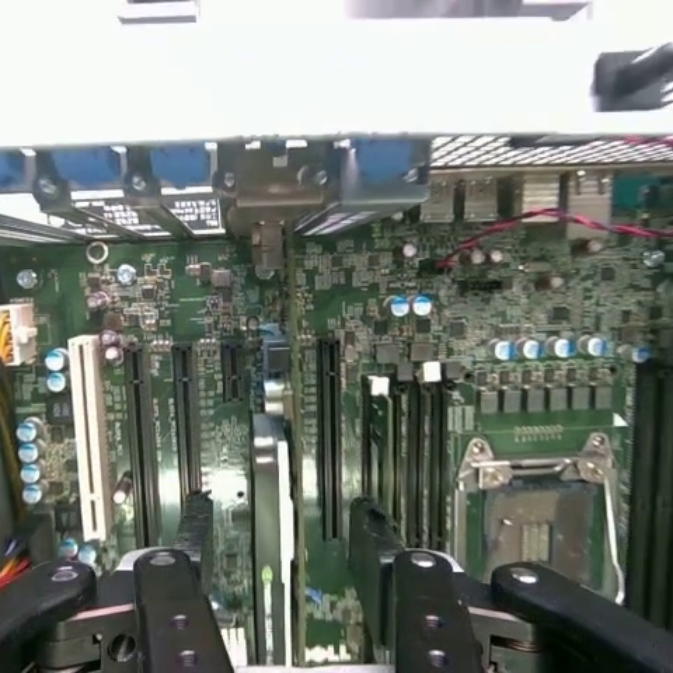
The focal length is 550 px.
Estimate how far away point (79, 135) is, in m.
0.083
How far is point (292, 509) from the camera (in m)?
0.171
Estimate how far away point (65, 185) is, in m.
0.123
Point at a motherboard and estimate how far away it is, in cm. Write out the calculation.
Position in the image: (445, 377)
Edges: (24, 482), (636, 376)
Size in the image = √((636 − 24)² + (482 − 376)²) = 621 px
Actual size ≈ 27.3 cm
Depth = focal length × actual size / size in the image = 550 × 27.3 / 621 = 24.2 cm
